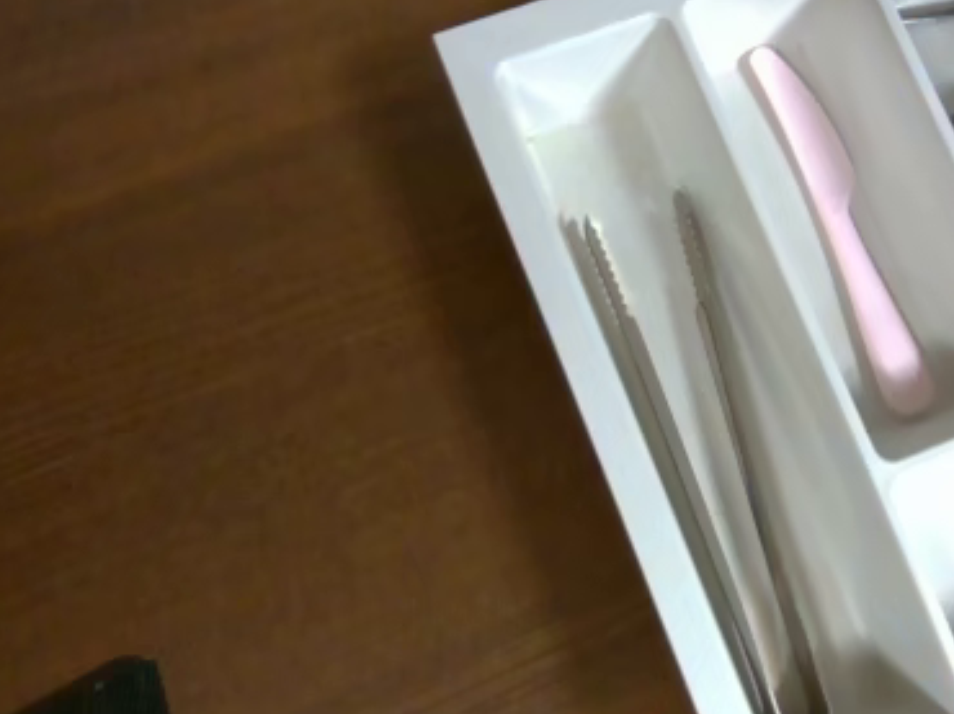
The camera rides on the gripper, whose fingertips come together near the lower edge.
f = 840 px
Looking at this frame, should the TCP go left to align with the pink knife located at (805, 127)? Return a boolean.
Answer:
false
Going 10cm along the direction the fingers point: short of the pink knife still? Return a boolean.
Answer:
true
